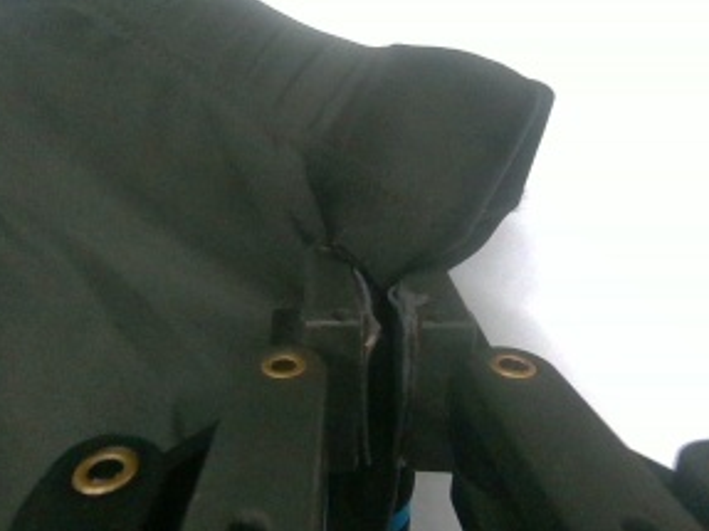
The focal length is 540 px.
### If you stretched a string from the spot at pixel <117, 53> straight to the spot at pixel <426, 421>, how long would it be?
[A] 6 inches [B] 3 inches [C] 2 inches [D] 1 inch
[A] 6 inches

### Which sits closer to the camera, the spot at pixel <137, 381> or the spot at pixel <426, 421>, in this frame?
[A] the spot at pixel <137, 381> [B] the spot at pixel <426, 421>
[B] the spot at pixel <426, 421>

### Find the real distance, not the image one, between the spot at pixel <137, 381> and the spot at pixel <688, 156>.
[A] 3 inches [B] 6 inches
[B] 6 inches

